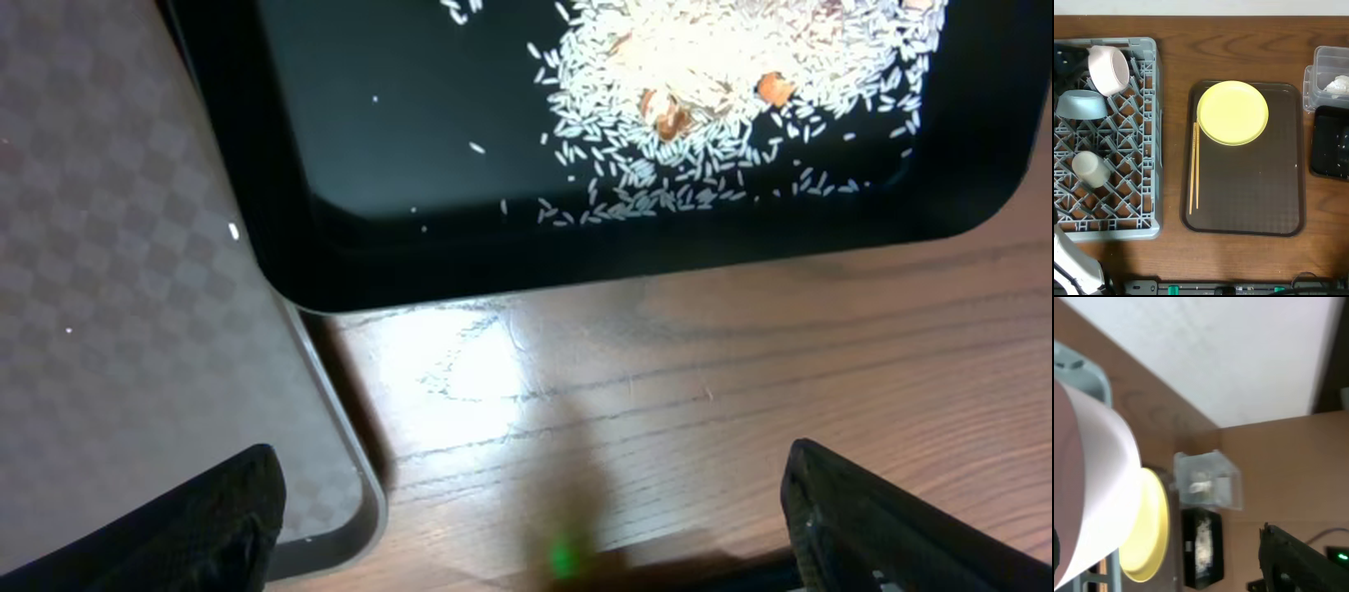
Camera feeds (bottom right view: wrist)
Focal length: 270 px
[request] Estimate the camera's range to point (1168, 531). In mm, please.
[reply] approximately 535 mm
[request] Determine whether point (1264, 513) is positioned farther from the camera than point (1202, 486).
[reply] yes
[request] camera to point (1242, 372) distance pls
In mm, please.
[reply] approximately 674 mm
